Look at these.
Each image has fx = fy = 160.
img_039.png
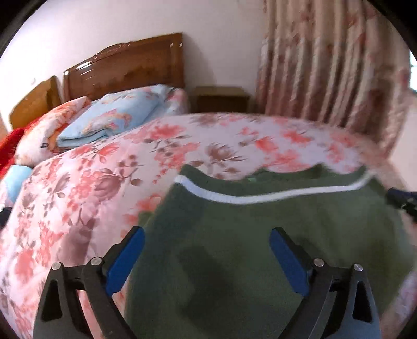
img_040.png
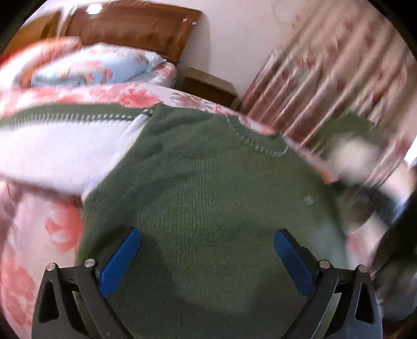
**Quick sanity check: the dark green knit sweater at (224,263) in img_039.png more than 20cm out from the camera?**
no

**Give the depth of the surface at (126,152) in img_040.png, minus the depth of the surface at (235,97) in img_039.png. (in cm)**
-106.5

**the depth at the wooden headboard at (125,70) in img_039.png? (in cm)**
112.1

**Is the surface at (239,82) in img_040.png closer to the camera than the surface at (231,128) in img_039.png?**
no

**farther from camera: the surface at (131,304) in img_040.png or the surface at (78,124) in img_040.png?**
surface at (78,124) in img_040.png

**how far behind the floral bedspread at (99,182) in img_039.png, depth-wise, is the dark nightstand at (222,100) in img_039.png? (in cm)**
101.5

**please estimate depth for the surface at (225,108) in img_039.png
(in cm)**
127.4

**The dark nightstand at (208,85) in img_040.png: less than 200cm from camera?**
yes

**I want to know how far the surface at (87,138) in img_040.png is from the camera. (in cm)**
12.6

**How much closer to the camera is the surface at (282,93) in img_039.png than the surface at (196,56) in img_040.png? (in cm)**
22.4

